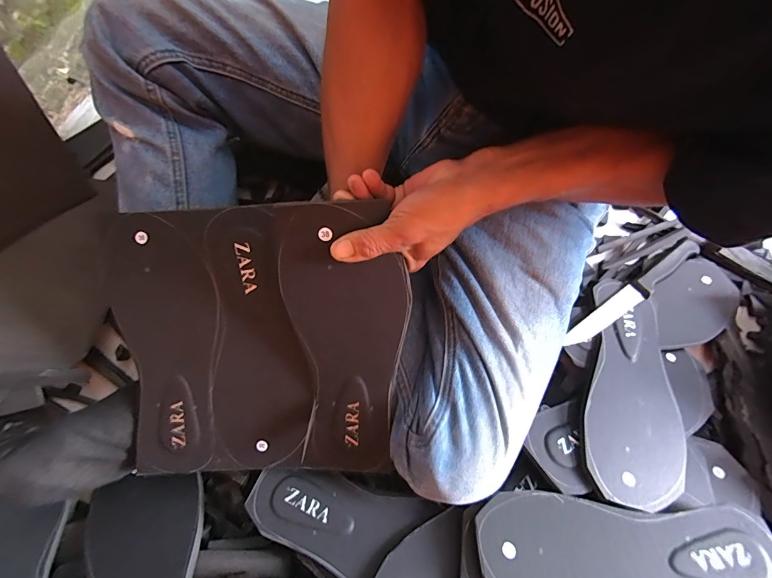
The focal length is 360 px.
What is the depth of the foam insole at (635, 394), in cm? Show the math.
Edge pixels: (606, 328), (651, 513)
Physical size ≈ 20.5 cm
Apparent size = √((651 − 606)² + (513 − 328)²) = 190 px
Depth = focal length × physical size ÷ apparent size = 360 × 20.5 ÷ 190 = 38.8 cm
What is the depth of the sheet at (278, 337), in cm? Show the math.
Edge pixels: (111, 312), (409, 312)
Physical size ≈ 26.4 cm
Apparent size = 409 − 111 = 298 px
Depth = focal length × physical size ÷ apparent size = 360 × 26.4 ÷ 298 = 31.9 cm
